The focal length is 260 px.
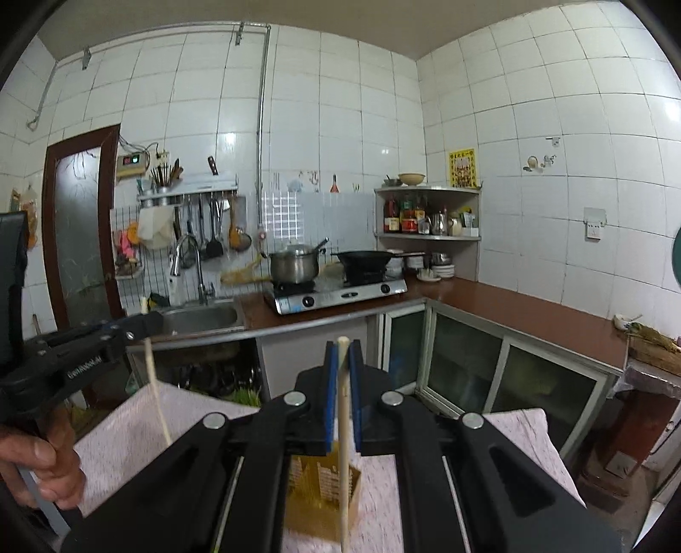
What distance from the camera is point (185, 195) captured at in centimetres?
118.3

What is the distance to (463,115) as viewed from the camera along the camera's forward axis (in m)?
1.510

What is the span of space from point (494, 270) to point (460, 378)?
0.763 m

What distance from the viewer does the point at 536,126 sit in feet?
3.420

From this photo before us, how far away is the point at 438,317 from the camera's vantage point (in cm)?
136.7

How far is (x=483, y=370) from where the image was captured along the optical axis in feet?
3.635

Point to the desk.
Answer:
(115, 430)

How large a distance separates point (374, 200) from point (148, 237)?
1.474 m

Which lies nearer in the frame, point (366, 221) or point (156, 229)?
point (156, 229)

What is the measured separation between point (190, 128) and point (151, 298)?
1008mm

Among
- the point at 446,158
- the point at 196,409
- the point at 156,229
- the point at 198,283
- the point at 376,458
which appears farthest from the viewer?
the point at 446,158

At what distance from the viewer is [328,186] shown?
163.6 cm

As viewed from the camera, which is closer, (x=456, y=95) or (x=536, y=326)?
(x=536, y=326)

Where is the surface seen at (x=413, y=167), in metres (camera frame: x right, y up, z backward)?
(0.586, 0.906, -1.921)

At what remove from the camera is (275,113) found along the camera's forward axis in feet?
4.514

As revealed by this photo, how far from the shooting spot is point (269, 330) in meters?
1.018

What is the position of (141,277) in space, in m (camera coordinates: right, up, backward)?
(-1.171, 0.013, -1.210)

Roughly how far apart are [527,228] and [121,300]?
249.9cm

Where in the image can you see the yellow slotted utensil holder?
[324, 506]
